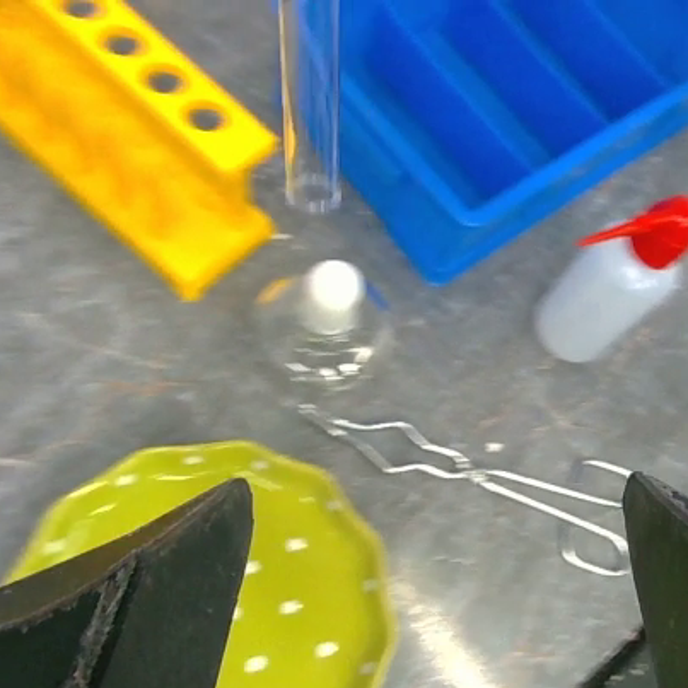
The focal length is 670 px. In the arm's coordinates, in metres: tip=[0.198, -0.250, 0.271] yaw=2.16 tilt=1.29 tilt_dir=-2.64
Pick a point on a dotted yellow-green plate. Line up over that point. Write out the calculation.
Dotted yellow-green plate: at (308, 653)
Where the gripper would land: (313, 615)
Error right in the image ~ -0.002 m
Error up in the image ~ -0.021 m
Image right, in the arm's axes = (cos(yaw), sin(yaw)) = (cos(2.16), sin(2.16)) = (-0.556, 0.831)
Image up, in the arm's axes = (-sin(yaw), cos(yaw)) = (-0.831, -0.556)
Move = error right * image right + error up * image up = -0.002 * (-0.556, 0.831) + (-0.021) * (-0.831, -0.556) = (0.019, 0.010) m
New position = tip + move = (0.198, -0.250) + (0.019, 0.010) = (0.217, -0.240) m
Distance to move = sqrt(0.019**2 + 0.010**2) = 0.021 m
Lined up before moving (within 0.02 m)? 0.021 >= 0.02, so no
